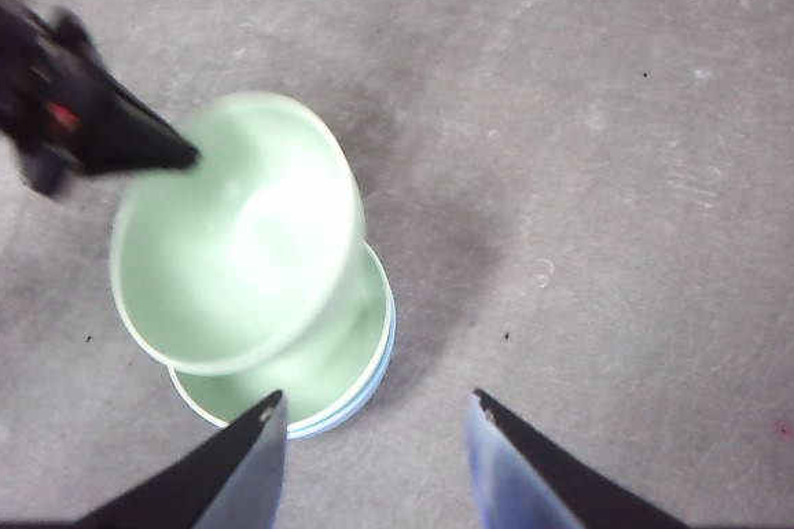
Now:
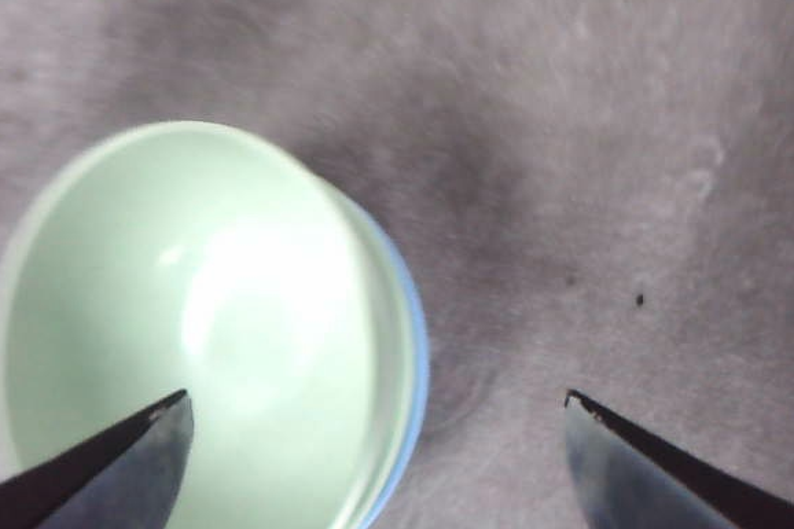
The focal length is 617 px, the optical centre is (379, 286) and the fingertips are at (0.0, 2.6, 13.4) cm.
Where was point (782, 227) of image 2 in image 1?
[580, 305]
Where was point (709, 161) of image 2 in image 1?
[546, 270]
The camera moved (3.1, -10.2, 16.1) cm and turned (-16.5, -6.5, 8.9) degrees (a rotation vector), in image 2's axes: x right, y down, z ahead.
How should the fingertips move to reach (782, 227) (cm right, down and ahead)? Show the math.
Same point in image 1: (580, 305)
Lens distortion: small
Corrected for the turn = (580, 305) rotated by (16.5, 6.5, -8.9) degrees = (657, 80)
Shift in y = 80 - 227 = -147 px
Pixels from centre = 80 - 286 = -206 px
Depth = (focal length * move down - pixels from centre * move ahead) / shift = (617 * (-10.2) - (-206) * 16.1) / (-147) = (-6293.4 - (-3316.6)) / (-147) = -2976.8 / (-147) = 20.3 cm
Right of the camera = (x - centre x) * depth / focal length = (782 - 379) * 20.3 / 617 = 13.3 cm
Down from the camera = (y - centre y) * depth / focal length = (227 - 286) * 20.3 / 617 = -1.9 cm
Offset = (right, down, depth) - fingertips = (13.3, -1.9, 20.3) - (0.0, 2.6, 13.4) = (13.3, -4.5, 6.9) cm
Between the fingers? no
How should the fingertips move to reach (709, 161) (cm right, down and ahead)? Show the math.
Same point in image 1: (546, 270)
Lens distortion: small
Corrected for the turn = (546, 270) rotated by (16.5, 6.5, -8.9) degrees = (617, 47)
Shift in y = 47 - 161 = -114 px
Pixels from centre = 47 - 286 = -239 px
Depth = (focal length * move down - pixels from centre * move ahead) / shift = (617 * (-10.2) - (-239) * 16.1) / (-114) = (-6293.4 - (-3847.9)) / (-114) = -2445.5 / (-114) = 21.5 cm
Right of the camera = (x - centre x) * depth / focal length = (709 - 379) * 21.5 / 617 = 11.5 cm
Down from the camera = (y - centre y) * depth / focal length = (161 - 286) * 21.5 / 617 = -4.4 cm
Offset = (right, down, depth) - fingertips = (11.5, -4.4, 21.5) - (0.0, 2.6, 13.4) = (11.5, -7.0, 8.1) cm
Between the fingers? no
